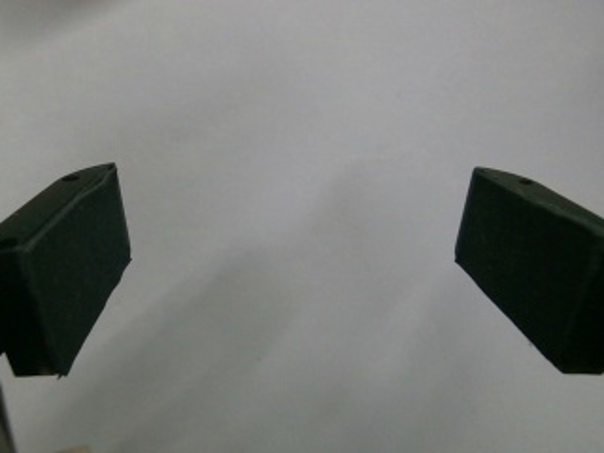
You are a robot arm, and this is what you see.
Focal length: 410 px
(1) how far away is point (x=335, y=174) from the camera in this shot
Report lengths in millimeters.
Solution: 157 mm
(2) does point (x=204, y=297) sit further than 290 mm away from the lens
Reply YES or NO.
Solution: NO
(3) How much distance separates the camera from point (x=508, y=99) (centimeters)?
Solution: 18.6 cm
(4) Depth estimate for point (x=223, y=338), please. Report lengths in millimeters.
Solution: 127 mm
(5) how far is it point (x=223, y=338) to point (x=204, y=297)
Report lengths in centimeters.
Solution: 1.5 cm
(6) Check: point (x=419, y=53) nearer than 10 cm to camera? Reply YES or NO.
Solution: NO
